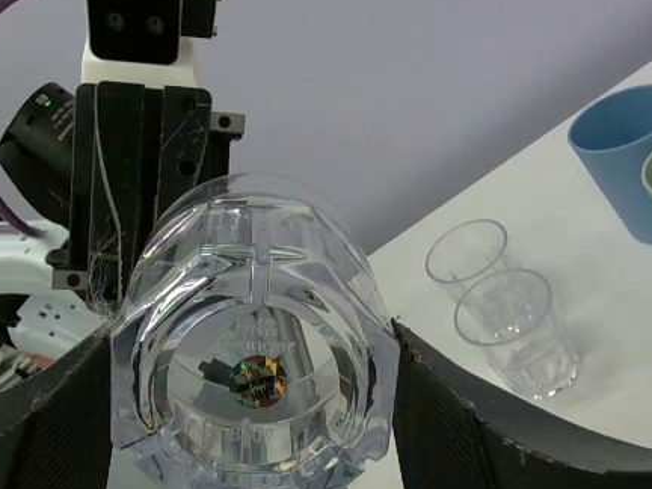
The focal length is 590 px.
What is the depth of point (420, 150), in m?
0.821
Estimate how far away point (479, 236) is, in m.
0.596
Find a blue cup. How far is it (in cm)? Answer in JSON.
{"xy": [628, 157], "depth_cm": 47.8}
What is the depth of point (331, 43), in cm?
73.9
